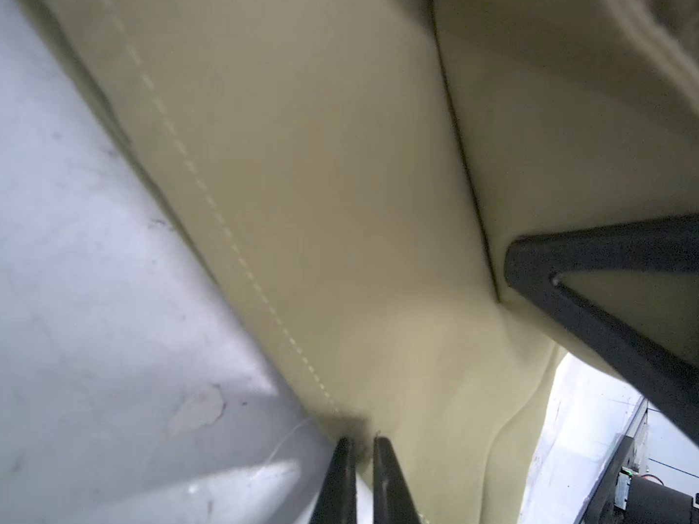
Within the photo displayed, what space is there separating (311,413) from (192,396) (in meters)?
0.03

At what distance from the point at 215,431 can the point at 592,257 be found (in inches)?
4.25

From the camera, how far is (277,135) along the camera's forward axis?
69 mm

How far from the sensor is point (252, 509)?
0.266 feet

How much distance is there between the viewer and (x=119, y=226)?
0.191 ft

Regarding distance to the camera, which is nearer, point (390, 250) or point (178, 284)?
point (178, 284)

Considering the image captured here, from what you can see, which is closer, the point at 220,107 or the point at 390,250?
the point at 220,107

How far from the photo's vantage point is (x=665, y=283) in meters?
0.08

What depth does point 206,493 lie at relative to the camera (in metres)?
0.07

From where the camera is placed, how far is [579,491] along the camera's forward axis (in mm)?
299

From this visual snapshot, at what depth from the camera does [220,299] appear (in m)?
0.07

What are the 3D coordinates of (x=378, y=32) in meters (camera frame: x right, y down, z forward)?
(0.007, -0.053, 0.082)

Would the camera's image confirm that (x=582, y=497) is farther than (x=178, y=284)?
Yes

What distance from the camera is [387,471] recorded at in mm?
78

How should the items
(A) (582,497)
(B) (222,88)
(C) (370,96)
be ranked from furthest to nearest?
(A) (582,497), (C) (370,96), (B) (222,88)

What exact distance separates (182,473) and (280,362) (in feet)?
0.09

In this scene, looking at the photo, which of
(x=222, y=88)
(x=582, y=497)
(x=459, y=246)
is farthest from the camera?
(x=582, y=497)

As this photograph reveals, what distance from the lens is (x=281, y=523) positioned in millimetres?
87

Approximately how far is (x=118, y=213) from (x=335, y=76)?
5.2 centimetres

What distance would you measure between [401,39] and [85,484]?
114 mm

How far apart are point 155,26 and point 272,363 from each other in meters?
0.07

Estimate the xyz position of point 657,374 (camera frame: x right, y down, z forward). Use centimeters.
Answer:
(8.5, 2.9, 8.9)

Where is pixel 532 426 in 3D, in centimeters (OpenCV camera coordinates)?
(10.8, 9.1, 19.3)
